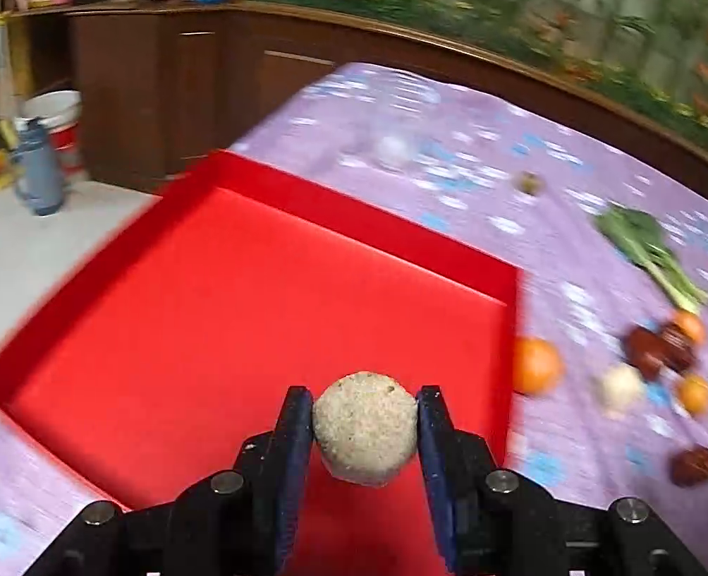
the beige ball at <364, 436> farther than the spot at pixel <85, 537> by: 4.7 centimetres.
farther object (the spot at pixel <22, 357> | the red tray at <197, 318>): The red tray at <197, 318>.
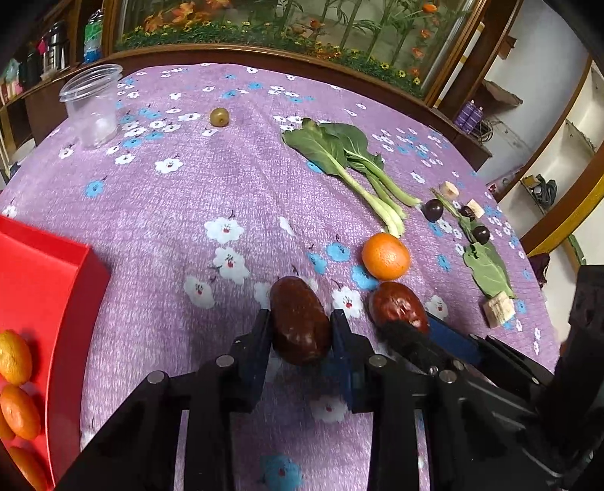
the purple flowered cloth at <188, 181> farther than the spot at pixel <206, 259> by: 3.3 centimetres.
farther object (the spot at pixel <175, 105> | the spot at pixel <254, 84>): The spot at pixel <254, 84>.
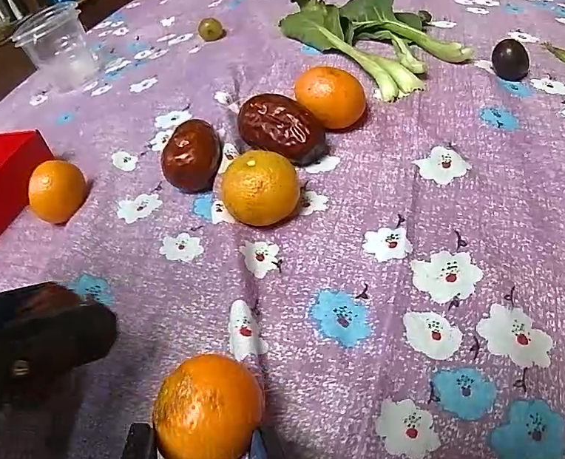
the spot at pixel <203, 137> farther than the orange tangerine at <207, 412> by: 11.5 centimetres.
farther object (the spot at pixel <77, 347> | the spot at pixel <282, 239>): The spot at pixel <282, 239>.
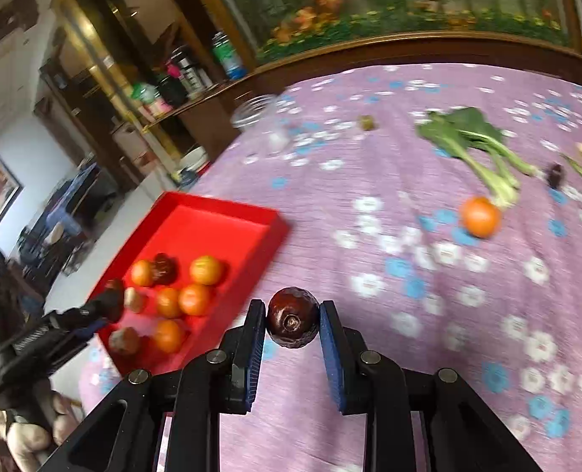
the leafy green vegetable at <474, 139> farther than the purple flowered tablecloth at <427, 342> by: 8.9 centimetres.
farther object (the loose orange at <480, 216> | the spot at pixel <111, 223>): The spot at pixel <111, 223>.
